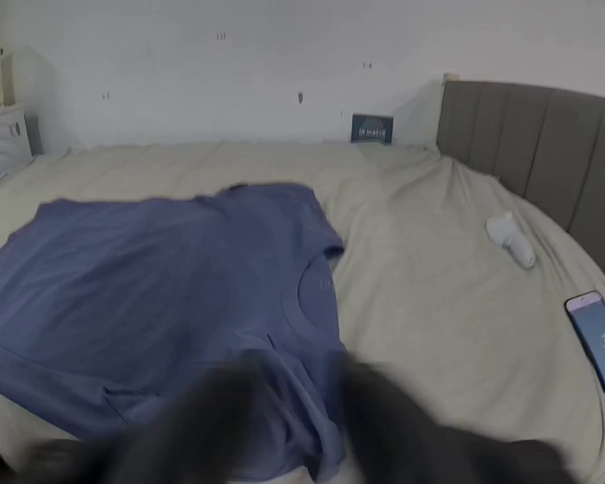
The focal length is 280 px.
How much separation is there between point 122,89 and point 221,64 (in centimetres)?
53.2

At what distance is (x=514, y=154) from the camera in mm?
526

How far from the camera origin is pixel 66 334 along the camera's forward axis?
0.241m

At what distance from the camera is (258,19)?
90.9 cm

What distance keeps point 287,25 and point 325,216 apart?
93.8 cm

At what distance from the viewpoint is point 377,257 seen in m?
0.388

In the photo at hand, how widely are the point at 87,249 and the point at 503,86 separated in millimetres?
990

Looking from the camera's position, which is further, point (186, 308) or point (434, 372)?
point (186, 308)

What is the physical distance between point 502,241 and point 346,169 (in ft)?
1.362

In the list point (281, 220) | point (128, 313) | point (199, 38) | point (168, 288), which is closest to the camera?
point (128, 313)

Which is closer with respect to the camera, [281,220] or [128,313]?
[128,313]

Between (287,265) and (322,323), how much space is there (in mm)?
99

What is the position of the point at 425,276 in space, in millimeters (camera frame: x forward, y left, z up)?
(353, -163, -47)

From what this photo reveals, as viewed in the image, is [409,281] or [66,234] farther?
[66,234]

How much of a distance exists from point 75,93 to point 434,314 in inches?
70.62

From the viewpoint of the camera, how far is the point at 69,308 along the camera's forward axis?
273 mm

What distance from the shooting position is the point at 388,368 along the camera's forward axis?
246 millimetres

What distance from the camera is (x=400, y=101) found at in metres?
1.054

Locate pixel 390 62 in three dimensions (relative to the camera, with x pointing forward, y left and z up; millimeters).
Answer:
(972, -365, 729)

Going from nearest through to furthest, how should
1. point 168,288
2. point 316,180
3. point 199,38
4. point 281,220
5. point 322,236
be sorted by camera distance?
point 168,288, point 322,236, point 281,220, point 316,180, point 199,38

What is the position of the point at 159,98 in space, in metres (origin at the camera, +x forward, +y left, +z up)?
(1.090, 0.661, 0.659)

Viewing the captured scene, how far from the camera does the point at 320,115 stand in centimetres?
111.3

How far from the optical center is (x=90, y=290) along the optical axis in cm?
30.5
